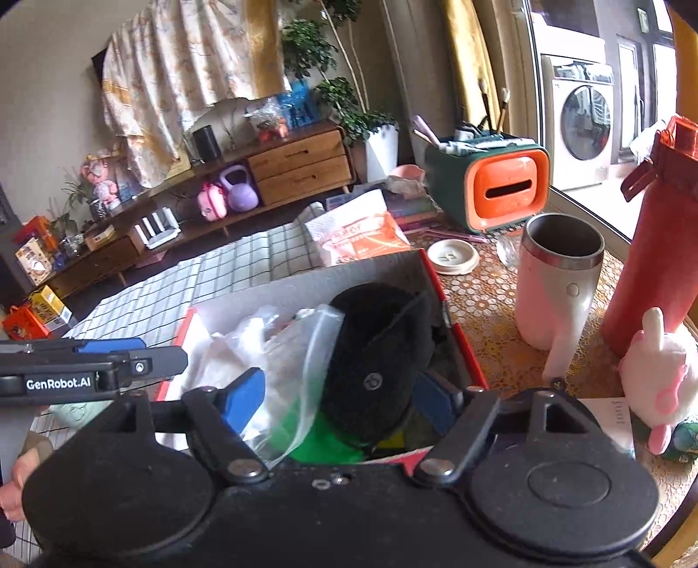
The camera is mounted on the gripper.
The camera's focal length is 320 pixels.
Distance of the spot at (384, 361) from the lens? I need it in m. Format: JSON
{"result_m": 0.228}
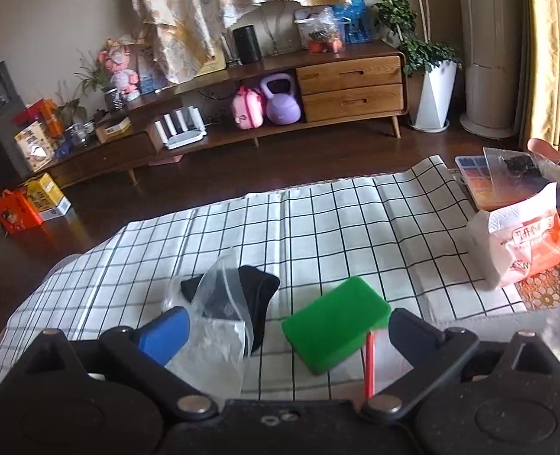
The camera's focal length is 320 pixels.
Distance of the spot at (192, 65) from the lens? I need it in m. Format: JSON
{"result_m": 1.579}
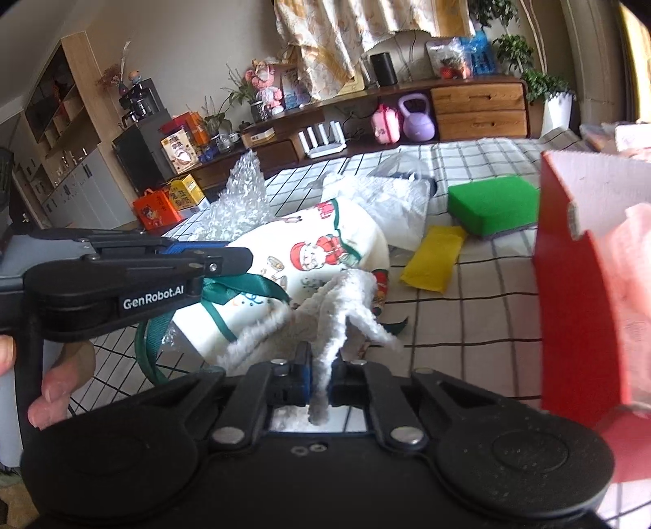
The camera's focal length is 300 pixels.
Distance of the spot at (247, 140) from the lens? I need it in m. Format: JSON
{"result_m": 1.759}
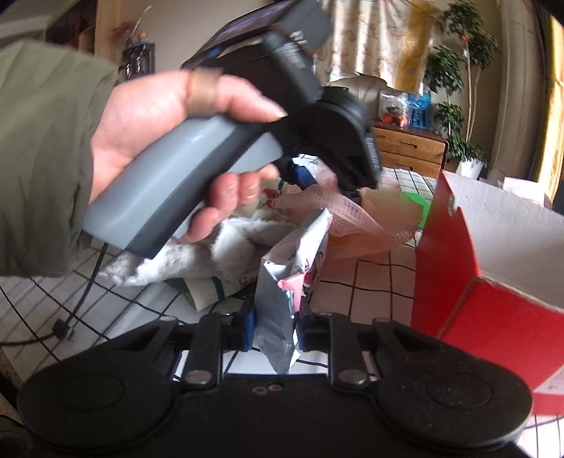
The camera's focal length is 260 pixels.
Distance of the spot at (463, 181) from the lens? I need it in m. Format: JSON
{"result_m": 0.237}
